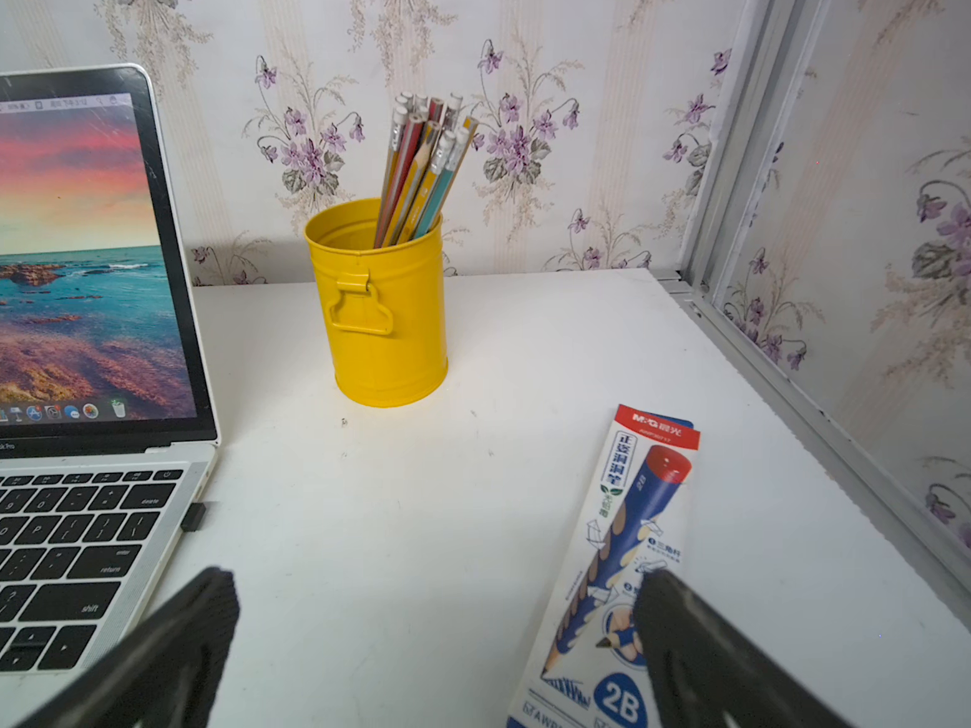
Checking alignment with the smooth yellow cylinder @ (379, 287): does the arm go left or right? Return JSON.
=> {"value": "left"}
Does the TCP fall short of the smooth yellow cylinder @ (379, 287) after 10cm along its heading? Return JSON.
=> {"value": true}
